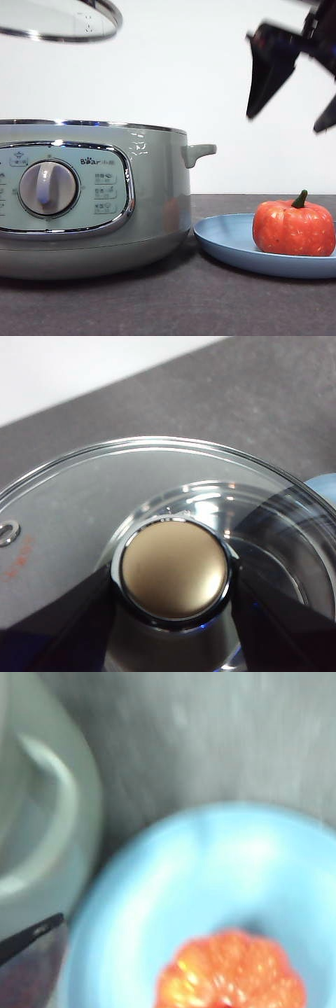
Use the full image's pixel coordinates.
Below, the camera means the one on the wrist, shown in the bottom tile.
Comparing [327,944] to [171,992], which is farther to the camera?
[327,944]

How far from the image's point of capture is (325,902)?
0.254 metres

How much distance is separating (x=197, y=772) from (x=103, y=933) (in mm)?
130

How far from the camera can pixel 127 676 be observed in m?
0.354

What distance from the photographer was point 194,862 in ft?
0.923

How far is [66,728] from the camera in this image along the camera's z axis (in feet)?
0.804

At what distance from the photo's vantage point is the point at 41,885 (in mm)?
213

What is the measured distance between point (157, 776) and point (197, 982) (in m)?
0.164

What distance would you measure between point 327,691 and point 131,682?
155 mm

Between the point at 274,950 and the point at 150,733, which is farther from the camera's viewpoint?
the point at 150,733

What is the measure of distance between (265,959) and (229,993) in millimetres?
23

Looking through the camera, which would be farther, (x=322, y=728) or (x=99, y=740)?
(x=99, y=740)

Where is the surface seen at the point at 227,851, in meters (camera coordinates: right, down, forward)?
(0.039, 0.008, 0.278)

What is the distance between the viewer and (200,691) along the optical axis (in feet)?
1.096

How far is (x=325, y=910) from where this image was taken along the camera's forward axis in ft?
0.829

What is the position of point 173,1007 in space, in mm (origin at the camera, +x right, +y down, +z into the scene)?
(3, 80, 203)

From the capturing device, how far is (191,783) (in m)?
0.309
